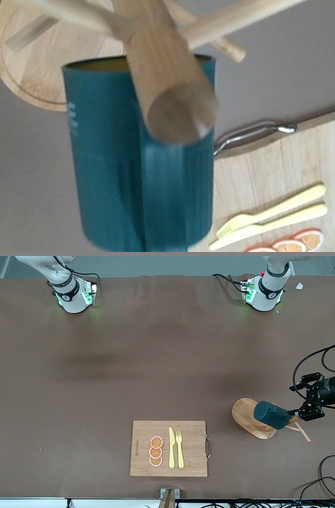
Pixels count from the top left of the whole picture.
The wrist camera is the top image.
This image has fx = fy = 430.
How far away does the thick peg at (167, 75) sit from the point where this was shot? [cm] Roughly 13.5 centimeters.
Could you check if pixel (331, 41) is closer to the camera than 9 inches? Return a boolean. false
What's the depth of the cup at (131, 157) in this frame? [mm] Roughly 194 millimeters.
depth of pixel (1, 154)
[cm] Approximately 47.8 centimeters.
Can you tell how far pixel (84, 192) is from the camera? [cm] 22.0 centimeters or so.
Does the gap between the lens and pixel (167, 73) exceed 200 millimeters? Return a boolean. false
